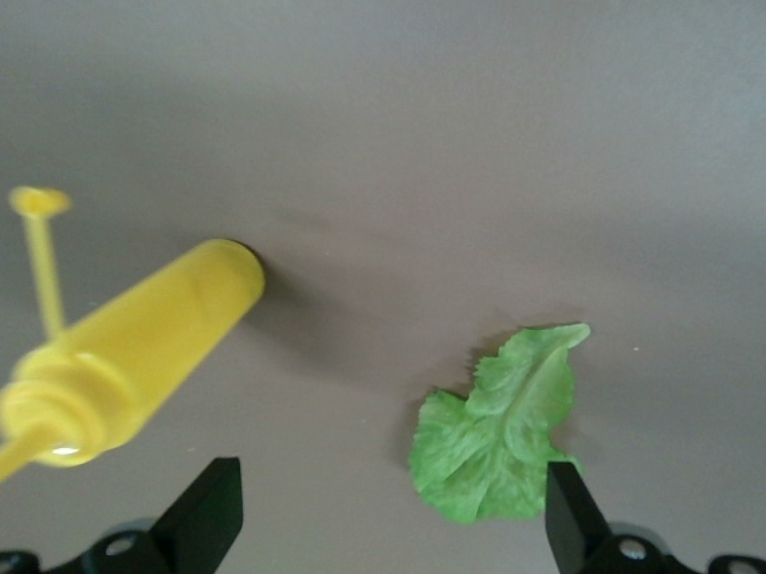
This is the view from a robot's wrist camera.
TCP correction for the yellow mustard bottle at (75, 398)	11.2 centimetres to the left; 1.8 centimetres up
finger-to-leaf at (480, 449) gap	19.1 centimetres
the yellow mustard bottle at (75, 398) depth along approach from the gripper tips	1.7 centimetres
